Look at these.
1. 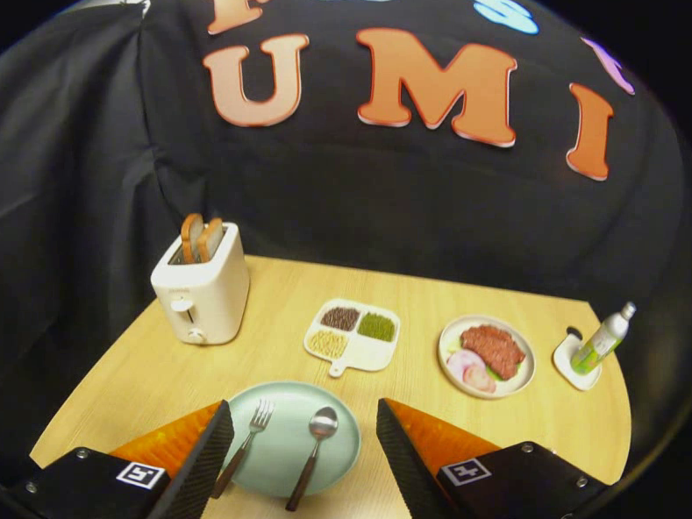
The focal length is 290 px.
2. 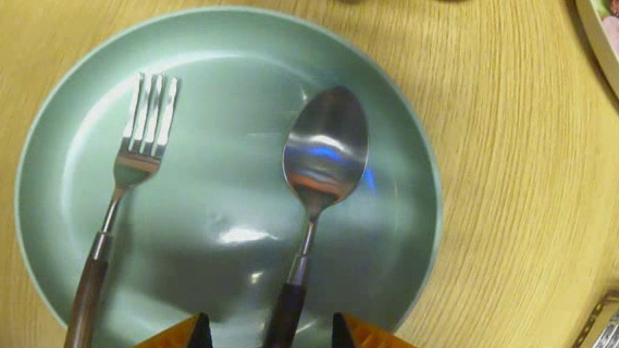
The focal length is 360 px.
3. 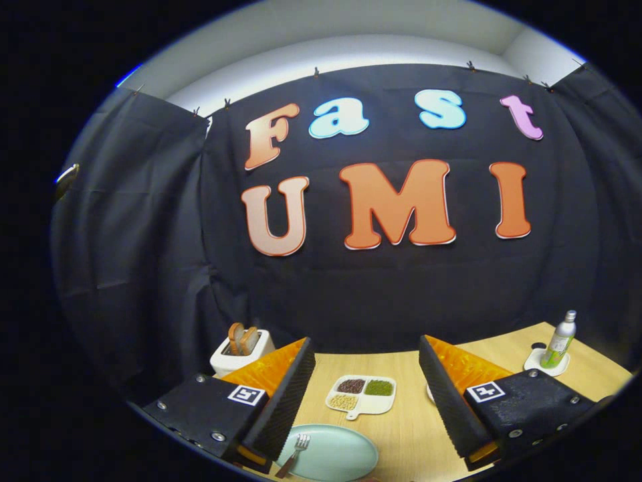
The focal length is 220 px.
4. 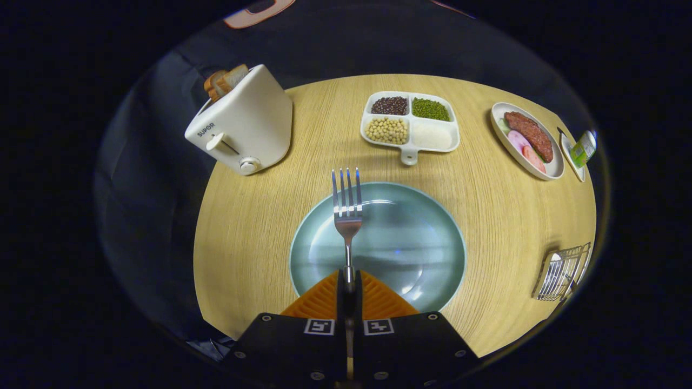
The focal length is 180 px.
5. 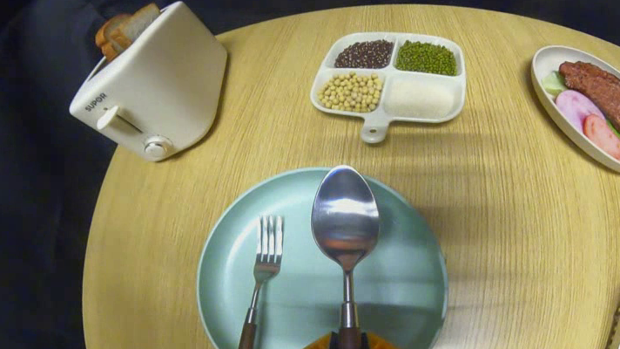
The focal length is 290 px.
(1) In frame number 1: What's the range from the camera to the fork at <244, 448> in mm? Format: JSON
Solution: {"result_mm": 282}
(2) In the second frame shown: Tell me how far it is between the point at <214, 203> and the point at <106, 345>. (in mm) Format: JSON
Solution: {"result_mm": 105}
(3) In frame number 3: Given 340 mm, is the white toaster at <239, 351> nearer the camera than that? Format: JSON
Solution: {"result": false}
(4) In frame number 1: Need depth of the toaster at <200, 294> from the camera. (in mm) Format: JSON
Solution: {"result_mm": 396}
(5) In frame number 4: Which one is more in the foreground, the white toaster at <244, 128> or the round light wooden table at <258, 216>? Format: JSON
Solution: {"result": "white toaster"}
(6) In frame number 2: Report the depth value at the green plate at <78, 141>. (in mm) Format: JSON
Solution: {"result_mm": 164}
